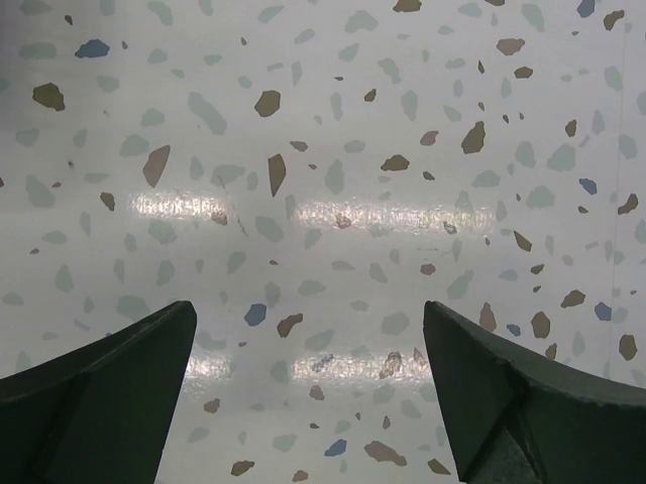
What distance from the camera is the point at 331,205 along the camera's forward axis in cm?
25.7

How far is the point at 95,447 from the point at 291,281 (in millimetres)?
173

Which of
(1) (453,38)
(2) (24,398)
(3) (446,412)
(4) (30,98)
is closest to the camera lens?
(2) (24,398)

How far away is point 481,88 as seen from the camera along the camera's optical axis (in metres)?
0.27

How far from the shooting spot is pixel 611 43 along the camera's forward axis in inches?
11.03

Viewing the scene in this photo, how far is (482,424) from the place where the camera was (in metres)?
0.09

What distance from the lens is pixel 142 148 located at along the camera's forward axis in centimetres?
24.2

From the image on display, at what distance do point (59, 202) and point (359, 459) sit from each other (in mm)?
251

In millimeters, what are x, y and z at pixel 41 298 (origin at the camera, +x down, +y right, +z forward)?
(33, -174, 236)

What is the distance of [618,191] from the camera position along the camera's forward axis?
0.28 metres

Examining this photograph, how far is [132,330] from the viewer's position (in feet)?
0.36

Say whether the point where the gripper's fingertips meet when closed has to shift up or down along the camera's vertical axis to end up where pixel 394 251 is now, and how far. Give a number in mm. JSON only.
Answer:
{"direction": "up", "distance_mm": 20}

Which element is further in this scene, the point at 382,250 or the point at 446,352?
the point at 382,250

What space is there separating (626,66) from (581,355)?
21.2 cm

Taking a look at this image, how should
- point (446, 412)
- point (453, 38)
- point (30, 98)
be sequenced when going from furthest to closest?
point (453, 38) > point (30, 98) > point (446, 412)

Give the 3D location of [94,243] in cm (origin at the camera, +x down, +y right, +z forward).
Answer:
(-0.1, -14.4, 23.9)

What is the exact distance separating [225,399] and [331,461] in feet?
0.27

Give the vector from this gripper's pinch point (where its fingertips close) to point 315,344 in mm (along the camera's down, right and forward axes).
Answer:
(40, -1, 108)

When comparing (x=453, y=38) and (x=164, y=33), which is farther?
(x=453, y=38)

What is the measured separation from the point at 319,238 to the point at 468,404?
166mm

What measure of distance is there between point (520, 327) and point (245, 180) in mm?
212

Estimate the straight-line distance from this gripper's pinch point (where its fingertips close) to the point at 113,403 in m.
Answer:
0.07

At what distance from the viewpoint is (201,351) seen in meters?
0.25

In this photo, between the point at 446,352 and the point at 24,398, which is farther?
the point at 446,352

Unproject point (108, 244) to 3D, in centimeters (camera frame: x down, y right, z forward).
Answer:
(-0.1, -13.6, 24.0)

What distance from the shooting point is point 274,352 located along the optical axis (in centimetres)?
25.3

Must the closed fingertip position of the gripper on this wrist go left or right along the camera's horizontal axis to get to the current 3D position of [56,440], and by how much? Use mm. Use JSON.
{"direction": "left", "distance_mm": 42}
